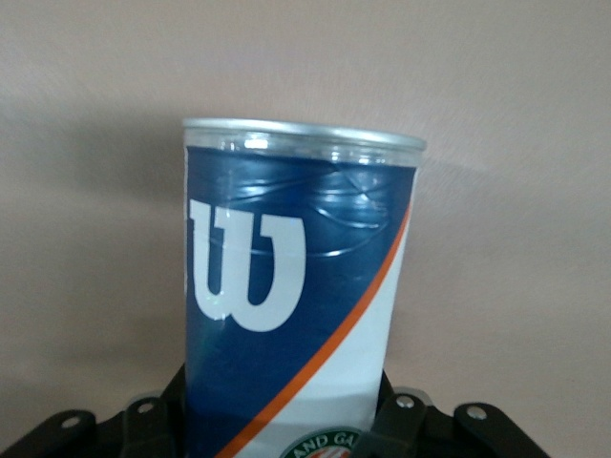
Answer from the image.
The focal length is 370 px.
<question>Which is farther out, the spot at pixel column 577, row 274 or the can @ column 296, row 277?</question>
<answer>the spot at pixel column 577, row 274</answer>
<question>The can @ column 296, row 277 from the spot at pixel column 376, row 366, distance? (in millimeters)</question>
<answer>41 millimeters</answer>
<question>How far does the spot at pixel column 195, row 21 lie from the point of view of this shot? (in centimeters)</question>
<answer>15.5 centimeters</answer>
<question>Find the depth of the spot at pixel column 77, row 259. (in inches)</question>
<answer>6.9 inches</answer>
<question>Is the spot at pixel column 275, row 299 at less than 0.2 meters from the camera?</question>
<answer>yes</answer>
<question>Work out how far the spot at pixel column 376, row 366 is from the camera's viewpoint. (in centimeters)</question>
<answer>10.8 centimeters</answer>
